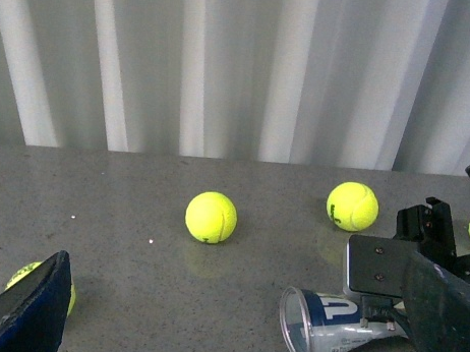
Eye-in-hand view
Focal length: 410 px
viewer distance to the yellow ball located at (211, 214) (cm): 51.7
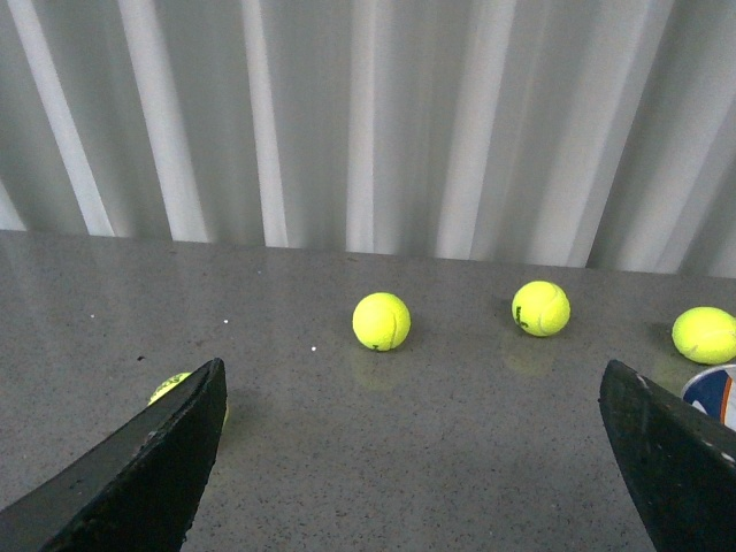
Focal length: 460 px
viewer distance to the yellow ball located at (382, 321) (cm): 51.5
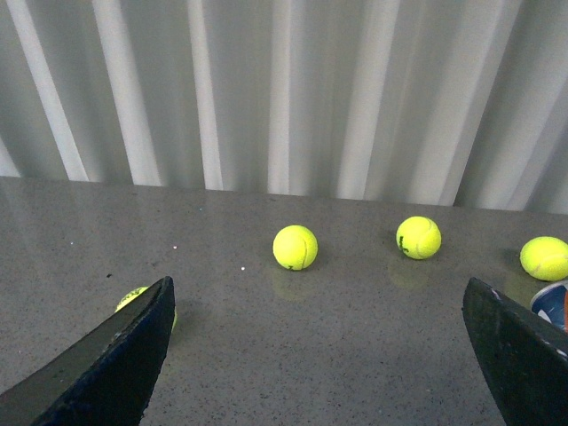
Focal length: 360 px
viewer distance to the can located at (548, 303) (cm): 39.1
